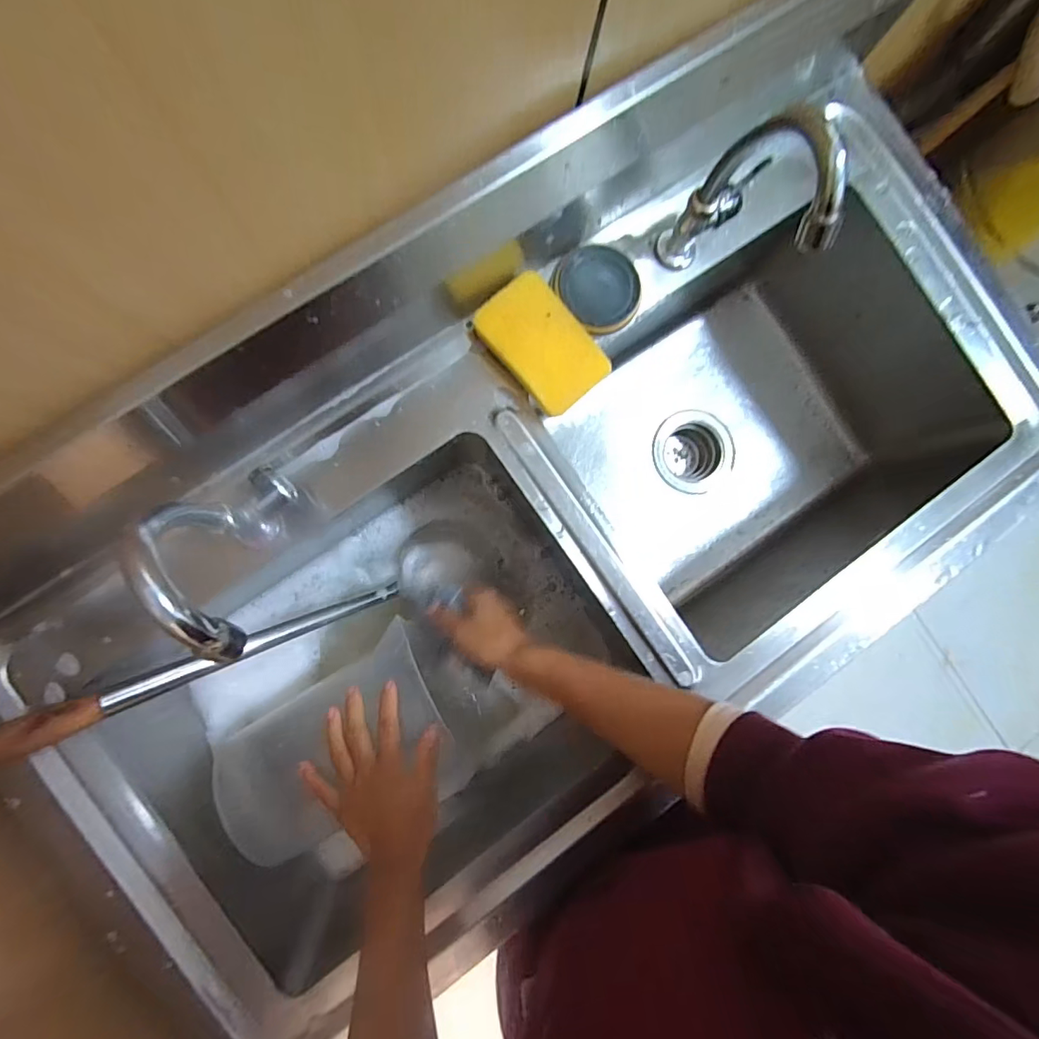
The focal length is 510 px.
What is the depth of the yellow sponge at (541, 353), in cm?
44.6
